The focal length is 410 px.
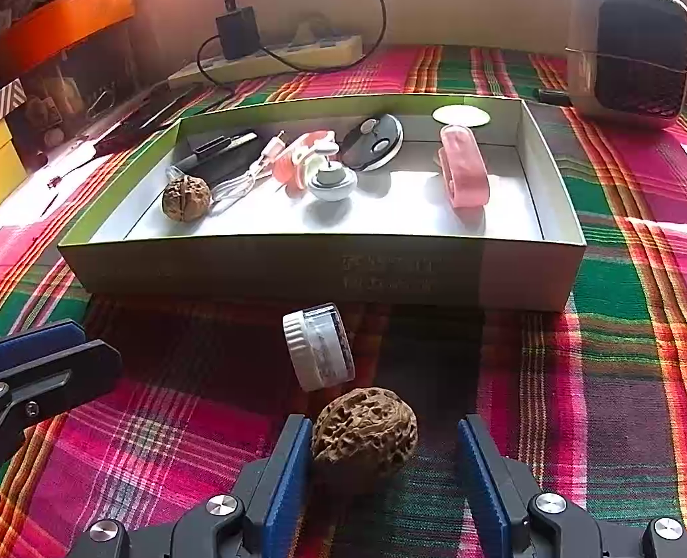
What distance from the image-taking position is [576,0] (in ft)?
0.759

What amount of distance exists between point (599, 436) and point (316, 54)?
46.5 centimetres

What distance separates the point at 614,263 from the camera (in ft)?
0.538

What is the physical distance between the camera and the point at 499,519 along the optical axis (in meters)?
0.067

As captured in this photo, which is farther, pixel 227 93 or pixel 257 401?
pixel 227 93

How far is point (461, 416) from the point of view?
0.126 meters

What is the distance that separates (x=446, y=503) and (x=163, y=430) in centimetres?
10.5

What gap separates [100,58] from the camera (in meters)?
0.493

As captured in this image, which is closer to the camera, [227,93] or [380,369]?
[380,369]

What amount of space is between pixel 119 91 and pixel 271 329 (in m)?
0.618

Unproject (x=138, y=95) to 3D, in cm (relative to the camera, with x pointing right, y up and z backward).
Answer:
(-34.5, 31.2, -57.3)

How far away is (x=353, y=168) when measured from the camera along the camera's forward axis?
231mm

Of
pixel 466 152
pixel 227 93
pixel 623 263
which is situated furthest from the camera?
pixel 227 93

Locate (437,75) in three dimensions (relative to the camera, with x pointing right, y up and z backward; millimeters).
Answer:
(93, 216, -382)

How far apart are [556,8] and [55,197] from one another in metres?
0.632

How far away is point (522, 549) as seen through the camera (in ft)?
0.199

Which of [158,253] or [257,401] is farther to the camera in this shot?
[158,253]

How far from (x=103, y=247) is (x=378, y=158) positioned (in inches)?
5.92

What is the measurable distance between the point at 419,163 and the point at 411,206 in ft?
0.147

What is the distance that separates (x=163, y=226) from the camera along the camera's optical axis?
233mm

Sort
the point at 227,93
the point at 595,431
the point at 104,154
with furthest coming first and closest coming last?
the point at 227,93
the point at 104,154
the point at 595,431

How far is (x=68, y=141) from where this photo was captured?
486 millimetres

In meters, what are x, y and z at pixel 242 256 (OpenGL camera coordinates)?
(-0.039, 0.009, -0.157)
